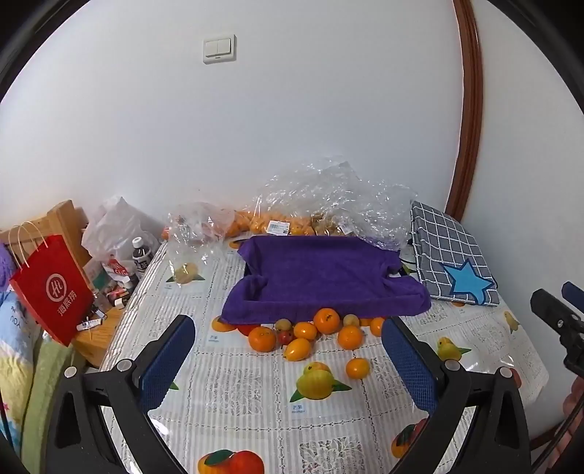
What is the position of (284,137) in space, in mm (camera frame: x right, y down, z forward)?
(-10, -317, 560)

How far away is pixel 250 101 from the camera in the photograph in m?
0.494

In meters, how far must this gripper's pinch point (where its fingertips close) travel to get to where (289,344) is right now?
0.206

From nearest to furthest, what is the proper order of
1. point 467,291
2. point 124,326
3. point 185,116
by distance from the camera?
point 124,326 → point 467,291 → point 185,116

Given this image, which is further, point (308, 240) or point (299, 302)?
point (308, 240)

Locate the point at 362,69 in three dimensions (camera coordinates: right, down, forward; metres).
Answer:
(0.206, -0.513, 0.443)

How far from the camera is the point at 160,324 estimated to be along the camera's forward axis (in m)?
0.343

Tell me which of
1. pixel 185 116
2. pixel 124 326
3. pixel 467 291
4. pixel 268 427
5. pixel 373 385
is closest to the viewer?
pixel 268 427

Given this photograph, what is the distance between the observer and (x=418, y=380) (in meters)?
0.067

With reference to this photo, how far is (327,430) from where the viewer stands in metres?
0.218

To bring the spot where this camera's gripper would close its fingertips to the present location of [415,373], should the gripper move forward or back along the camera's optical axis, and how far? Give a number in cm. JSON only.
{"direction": "back", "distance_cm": 6.1}

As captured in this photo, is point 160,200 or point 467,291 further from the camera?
point 160,200

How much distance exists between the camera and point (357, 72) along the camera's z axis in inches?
17.75

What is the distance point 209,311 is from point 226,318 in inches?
1.61

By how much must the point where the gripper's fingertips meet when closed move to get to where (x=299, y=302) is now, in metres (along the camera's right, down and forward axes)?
(0.018, 0.046, 0.228)

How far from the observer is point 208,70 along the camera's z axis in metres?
0.424

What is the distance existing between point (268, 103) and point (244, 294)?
48.6 cm

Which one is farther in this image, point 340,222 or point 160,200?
point 160,200

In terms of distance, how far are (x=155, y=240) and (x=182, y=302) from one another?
1.151 ft

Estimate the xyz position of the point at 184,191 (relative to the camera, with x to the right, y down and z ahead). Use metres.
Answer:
(-0.319, -0.190, 0.621)

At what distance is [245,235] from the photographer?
59.4cm

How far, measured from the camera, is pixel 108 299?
0.563 meters

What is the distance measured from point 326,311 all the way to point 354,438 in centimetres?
20.2

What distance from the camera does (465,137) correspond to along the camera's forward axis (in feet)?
1.686

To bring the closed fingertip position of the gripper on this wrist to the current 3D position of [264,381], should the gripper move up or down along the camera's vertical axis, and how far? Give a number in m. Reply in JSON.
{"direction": "down", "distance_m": 0.146}

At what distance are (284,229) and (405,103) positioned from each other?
538 millimetres
